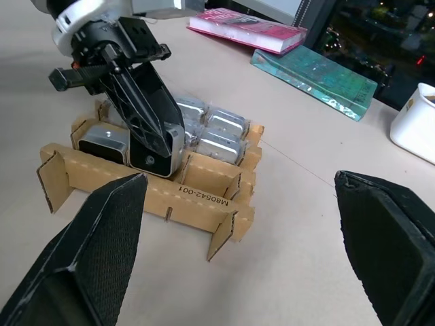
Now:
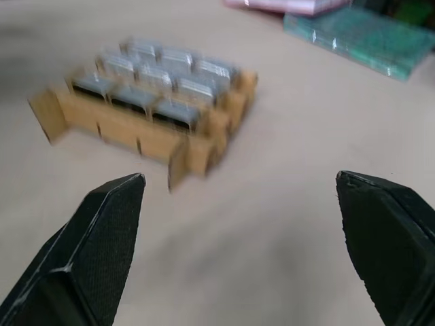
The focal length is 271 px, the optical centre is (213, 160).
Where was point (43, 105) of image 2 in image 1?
[51, 172]
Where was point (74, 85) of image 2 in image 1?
[81, 140]
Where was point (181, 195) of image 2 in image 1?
[222, 264]
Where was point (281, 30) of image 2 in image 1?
[249, 62]
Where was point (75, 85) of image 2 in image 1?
[82, 140]
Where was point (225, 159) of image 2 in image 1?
hidden
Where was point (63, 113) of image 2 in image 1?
[68, 175]
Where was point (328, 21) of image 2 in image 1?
[291, 59]
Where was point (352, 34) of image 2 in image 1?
[313, 75]
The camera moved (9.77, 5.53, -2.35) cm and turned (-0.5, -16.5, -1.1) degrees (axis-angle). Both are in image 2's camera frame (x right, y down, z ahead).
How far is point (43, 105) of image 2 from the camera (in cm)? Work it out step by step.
In image 1: (51, 172)
Lens distortion: small
Corrected for the turn = (51, 172) rotated by (0.5, 16.5, 1.1) degrees = (143, 166)
Shift in x = 143 - 43 = 100 px
Pixels from centre = 143 - 213 = -70 px
Depth = (focal length × move right - pixels from centre × move ahead) / shift = (271 × 9.77 - (-70) × (-2.35)) / 100 = (2647.67 - 164.5) / 100 = 2483.17 / 100 = 24.8 cm
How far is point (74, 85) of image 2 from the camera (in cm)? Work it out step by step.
In image 1: (81, 140)
Lens distortion: small
Corrected for the turn = (81, 140) rotated by (0.5, 16.5, 1.1) degrees = (168, 138)
Shift in x = 168 - 74 = 94 px
Pixels from centre = 168 - 213 = -45 px
Depth = (focal length × move right - pixels from centre × move ahead) / shift = (271 × 9.77 - (-45) × (-2.35)) / 94 = (2647.67 - 105.75) / 94 = 2541.92 / 94 = 27.0 cm
